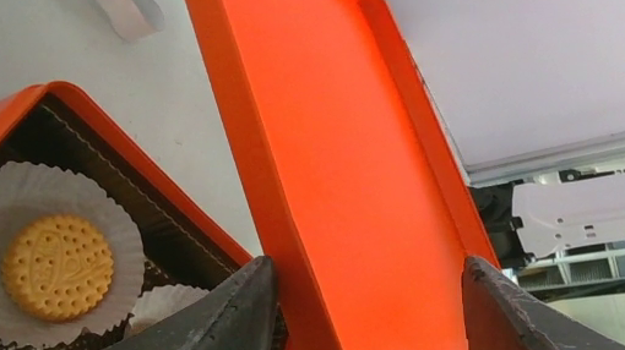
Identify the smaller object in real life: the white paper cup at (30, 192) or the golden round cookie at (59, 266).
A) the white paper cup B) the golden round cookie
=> B) the golden round cookie
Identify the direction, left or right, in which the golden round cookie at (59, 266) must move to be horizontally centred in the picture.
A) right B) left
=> A) right
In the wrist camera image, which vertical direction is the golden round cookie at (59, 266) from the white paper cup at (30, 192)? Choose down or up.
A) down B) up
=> A) down
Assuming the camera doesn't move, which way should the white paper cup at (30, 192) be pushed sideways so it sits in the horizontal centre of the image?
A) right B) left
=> A) right
